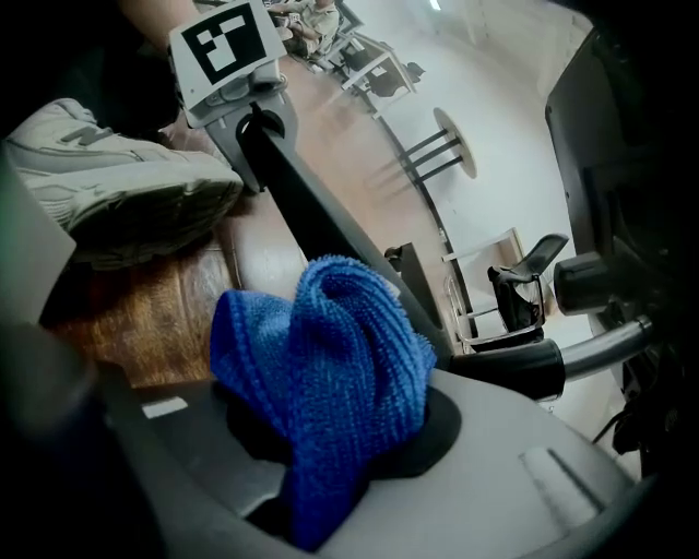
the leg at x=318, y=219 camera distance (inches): 5.0
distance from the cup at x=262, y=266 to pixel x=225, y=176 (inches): not in the image
